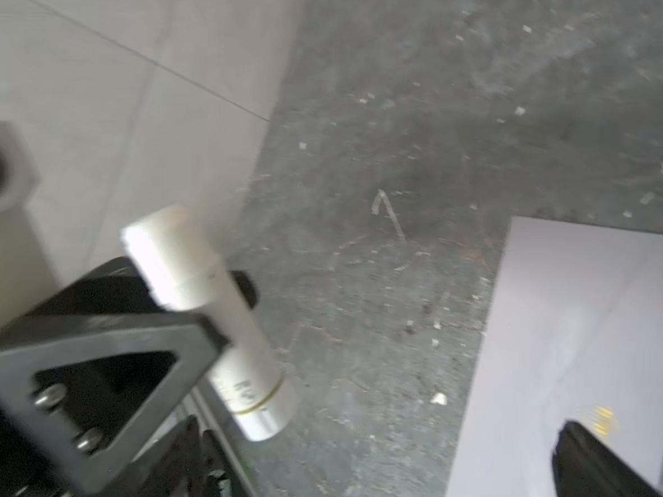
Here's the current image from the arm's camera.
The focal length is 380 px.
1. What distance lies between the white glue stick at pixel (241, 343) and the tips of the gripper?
About 7.3 centimeters straight-line.
